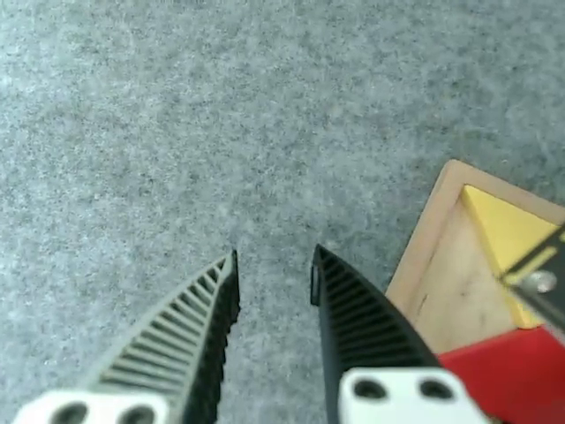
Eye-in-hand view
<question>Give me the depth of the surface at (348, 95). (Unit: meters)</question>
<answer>approximately 0.208 meters</answer>
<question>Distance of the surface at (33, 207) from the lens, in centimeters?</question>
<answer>approximately 20.3 centimeters</answer>
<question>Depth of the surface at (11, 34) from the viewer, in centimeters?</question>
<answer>approximately 22.3 centimeters</answer>
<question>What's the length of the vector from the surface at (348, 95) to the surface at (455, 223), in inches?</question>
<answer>approximately 3.3 inches</answer>
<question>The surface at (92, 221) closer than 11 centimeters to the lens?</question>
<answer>no</answer>
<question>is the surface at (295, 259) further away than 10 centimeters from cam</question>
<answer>yes</answer>
